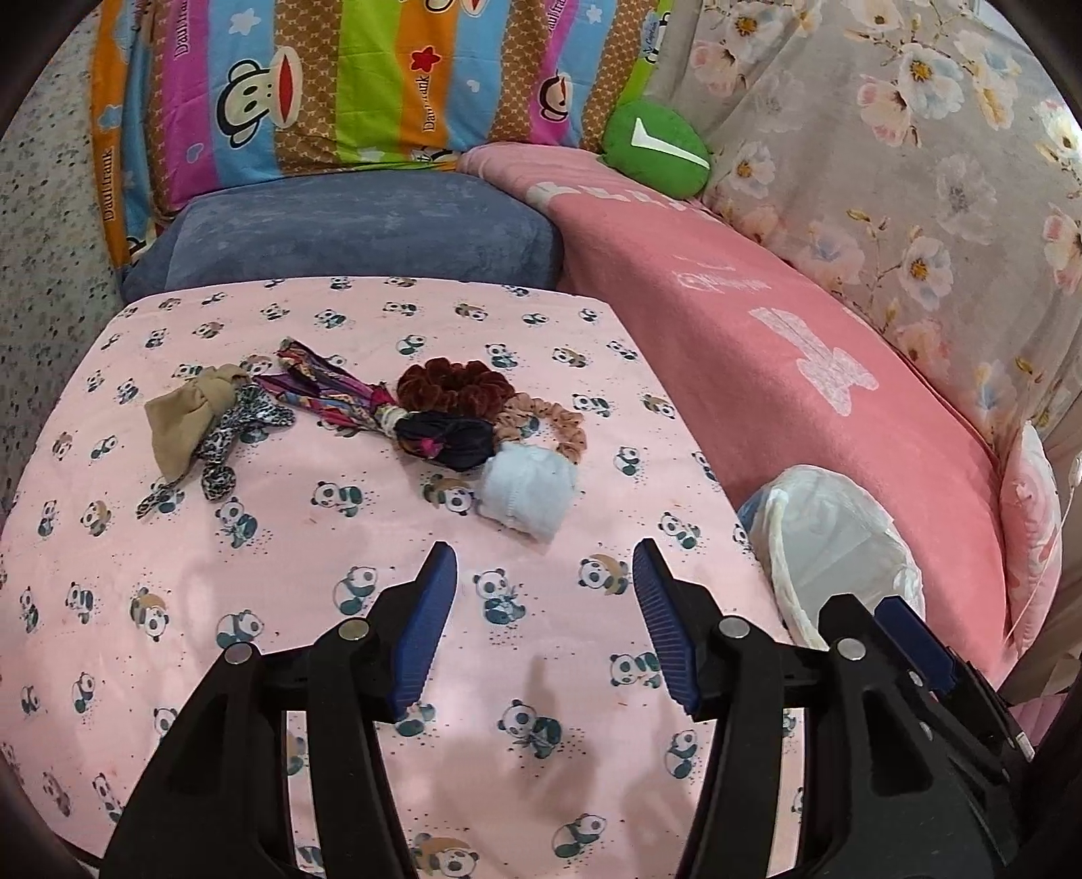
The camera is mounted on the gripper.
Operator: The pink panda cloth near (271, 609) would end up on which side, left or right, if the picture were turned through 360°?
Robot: left
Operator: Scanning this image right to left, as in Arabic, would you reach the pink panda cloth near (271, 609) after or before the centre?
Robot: after
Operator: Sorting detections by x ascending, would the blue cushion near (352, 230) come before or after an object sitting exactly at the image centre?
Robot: before
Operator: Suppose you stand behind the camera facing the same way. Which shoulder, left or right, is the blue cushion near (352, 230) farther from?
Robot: right
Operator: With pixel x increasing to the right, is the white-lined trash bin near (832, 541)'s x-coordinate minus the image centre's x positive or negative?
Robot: positive
